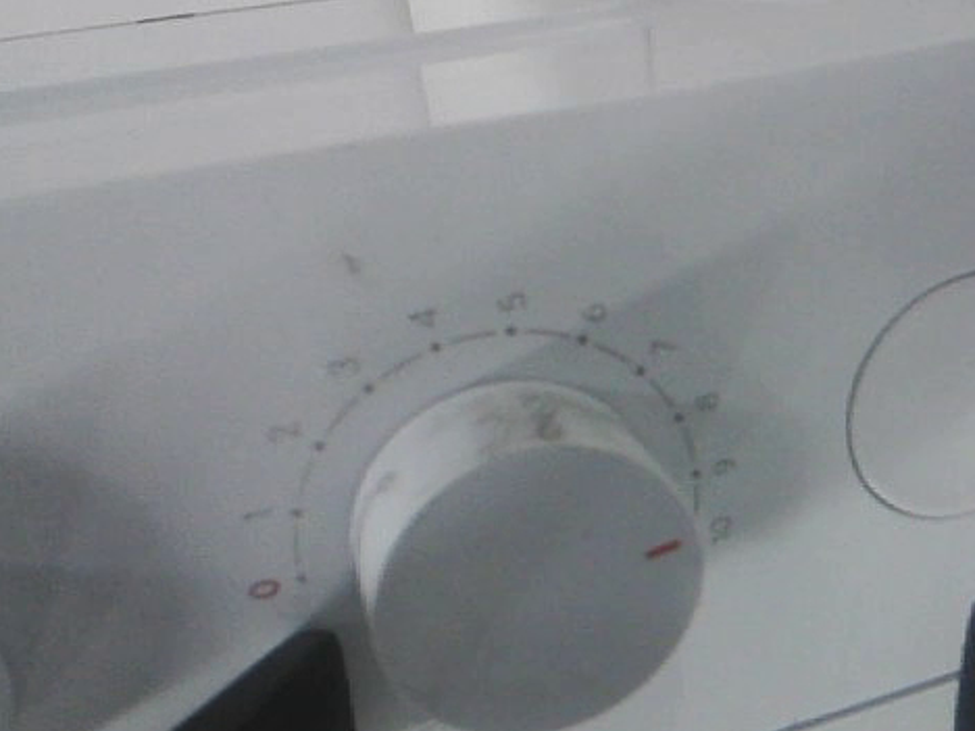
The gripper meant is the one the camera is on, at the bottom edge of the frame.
From the jaws, how far left or right is the round button at x=963, y=398?

right 1.7 inches

how about the round button at x=963, y=398, up or down from the tool axis in the gripper cam?

up

How far must the jaws travel forward to reach the level of the round button at x=963, y=398?

around 0.9 inches

